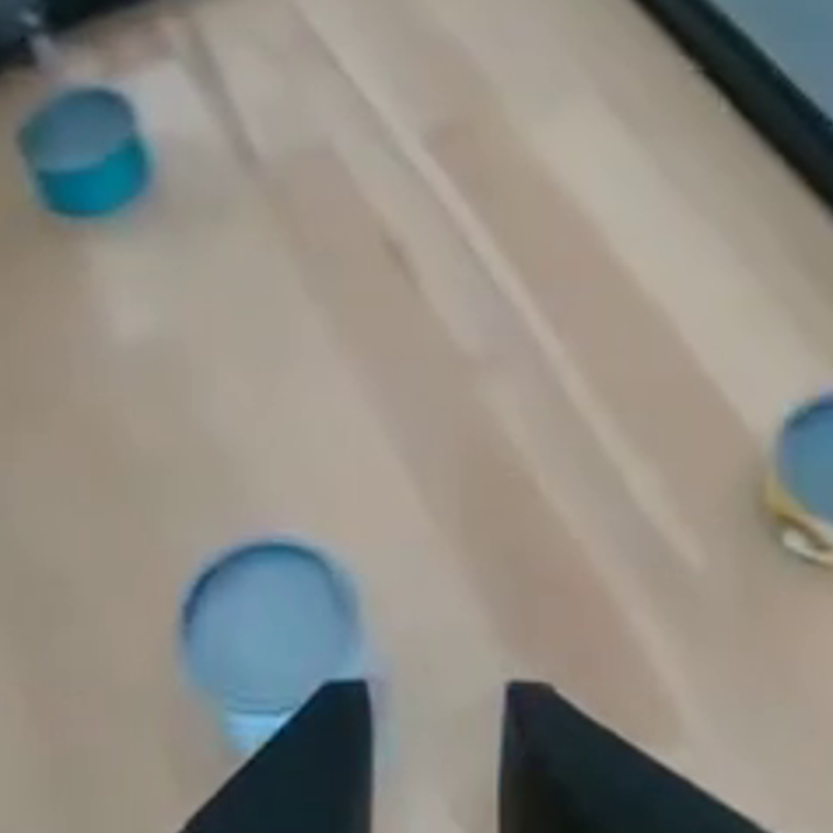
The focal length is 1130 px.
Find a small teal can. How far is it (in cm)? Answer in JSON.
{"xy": [85, 148], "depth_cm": 58.5}
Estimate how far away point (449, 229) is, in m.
0.56
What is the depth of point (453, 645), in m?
0.46
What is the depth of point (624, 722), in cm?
43.1
